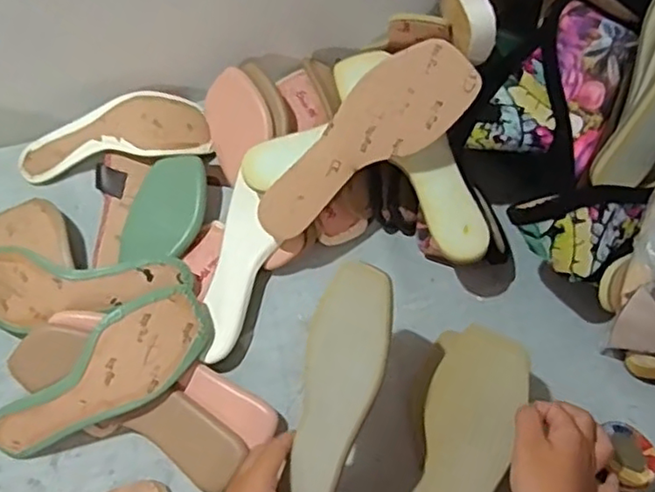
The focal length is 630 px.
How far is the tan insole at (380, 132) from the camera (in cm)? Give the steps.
Endpoints: (257, 213), (469, 62)
True size ≈ 24.9 cm
Size in pixels = √((469 - 257)² + (213 - 62)²) = 260 px
Distance = focal length × true size / size in pixels = 630 × 24.9 / 260 = 60.3 cm
